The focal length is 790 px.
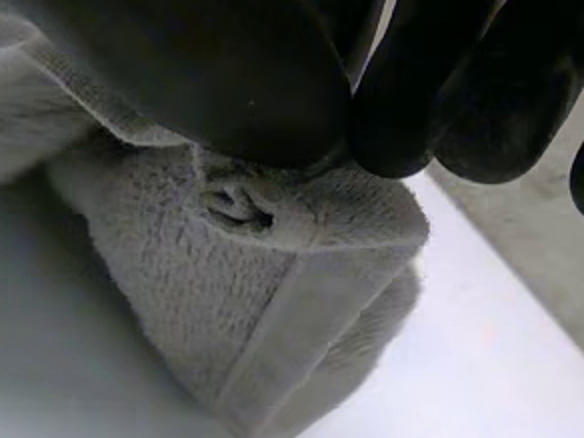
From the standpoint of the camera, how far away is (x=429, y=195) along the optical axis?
655 millimetres

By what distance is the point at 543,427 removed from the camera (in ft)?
1.67

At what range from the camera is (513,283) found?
627 millimetres

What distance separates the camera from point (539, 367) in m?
0.56

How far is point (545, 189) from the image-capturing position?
62.6cm

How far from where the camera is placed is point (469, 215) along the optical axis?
66.5 cm

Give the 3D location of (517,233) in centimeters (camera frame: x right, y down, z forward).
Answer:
(18.8, 1.2, 64.3)

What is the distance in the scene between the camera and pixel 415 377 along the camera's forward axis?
0.47m

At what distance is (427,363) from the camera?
48.9 cm

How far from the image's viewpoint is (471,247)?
62.9cm
